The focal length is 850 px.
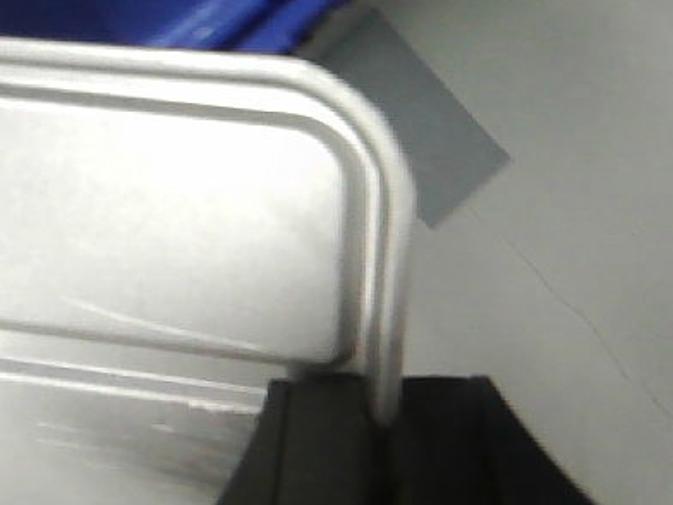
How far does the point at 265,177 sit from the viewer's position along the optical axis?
11.8cm

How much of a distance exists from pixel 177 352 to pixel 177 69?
42 millimetres

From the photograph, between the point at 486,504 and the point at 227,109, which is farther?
the point at 227,109

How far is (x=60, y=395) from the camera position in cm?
13.7

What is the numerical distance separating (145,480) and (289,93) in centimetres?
7.2

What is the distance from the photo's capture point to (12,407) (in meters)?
0.140

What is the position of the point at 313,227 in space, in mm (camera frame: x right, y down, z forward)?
(-3, -3, 118)

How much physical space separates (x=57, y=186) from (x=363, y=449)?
59mm

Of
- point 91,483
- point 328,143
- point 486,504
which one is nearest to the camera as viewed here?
point 486,504

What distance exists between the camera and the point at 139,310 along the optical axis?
0.417ft

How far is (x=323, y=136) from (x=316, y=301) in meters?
0.023

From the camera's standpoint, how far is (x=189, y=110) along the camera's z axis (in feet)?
0.388

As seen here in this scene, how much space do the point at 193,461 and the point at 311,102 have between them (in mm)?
63

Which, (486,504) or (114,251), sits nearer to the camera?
(486,504)

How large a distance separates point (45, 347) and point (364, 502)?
68 millimetres

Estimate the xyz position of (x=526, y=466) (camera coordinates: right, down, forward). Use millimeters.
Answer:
(20, 22, 88)

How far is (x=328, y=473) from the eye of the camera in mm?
89

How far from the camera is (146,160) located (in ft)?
0.391

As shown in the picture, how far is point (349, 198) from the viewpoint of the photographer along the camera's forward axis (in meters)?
0.117

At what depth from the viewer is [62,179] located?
0.121m

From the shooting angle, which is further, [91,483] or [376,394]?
[91,483]

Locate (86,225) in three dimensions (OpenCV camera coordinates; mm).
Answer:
(-35, -4, 122)

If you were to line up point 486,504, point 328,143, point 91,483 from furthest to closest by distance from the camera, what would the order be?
point 91,483 > point 328,143 > point 486,504
